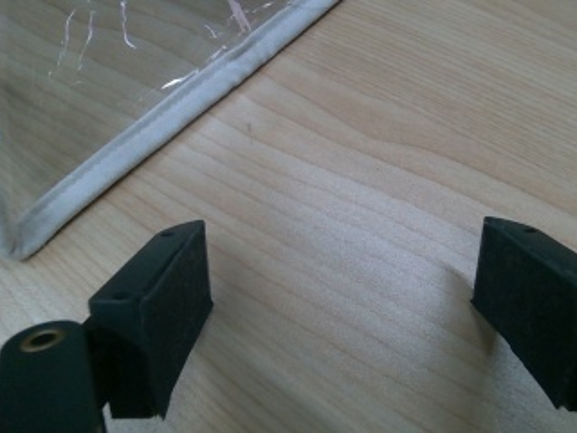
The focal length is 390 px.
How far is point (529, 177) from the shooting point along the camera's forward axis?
0.13 m

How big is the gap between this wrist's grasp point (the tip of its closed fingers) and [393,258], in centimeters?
1.8

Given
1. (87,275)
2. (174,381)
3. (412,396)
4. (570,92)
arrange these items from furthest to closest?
(570,92), (87,275), (412,396), (174,381)

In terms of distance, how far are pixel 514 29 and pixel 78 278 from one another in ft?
0.63

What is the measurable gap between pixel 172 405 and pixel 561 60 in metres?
0.19

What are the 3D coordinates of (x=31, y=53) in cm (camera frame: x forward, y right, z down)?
(16.7, -10.6, -6.7)

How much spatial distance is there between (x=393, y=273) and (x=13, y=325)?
0.354 feet

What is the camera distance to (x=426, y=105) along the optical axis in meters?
0.14

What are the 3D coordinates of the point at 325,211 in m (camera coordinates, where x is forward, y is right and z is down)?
(0.125, 0.012, -0.001)

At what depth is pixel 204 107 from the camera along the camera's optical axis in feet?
0.48

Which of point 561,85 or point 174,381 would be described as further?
point 561,85

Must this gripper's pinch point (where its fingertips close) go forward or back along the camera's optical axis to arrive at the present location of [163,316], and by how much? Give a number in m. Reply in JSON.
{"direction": "back", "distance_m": 0.042}

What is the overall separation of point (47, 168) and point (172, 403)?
0.09m

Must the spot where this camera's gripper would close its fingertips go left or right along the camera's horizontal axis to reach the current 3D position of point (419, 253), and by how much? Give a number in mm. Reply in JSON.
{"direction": "right", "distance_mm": 24}

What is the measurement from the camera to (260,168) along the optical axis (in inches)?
5.28

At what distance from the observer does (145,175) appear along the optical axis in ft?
0.44

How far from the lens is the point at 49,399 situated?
49 mm

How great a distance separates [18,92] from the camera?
0.16 m

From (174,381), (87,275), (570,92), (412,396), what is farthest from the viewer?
(570,92)

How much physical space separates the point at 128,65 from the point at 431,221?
132 mm

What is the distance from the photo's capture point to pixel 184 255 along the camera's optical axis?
7.9 centimetres

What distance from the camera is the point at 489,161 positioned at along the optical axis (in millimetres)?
131

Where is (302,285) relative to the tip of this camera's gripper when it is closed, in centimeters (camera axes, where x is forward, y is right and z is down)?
(0.2, -1.1, 1.4)

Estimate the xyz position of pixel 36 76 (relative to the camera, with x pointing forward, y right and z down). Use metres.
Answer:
(0.160, -0.099, -0.055)

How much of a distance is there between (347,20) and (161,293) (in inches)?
5.86

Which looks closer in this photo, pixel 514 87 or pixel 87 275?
pixel 87 275
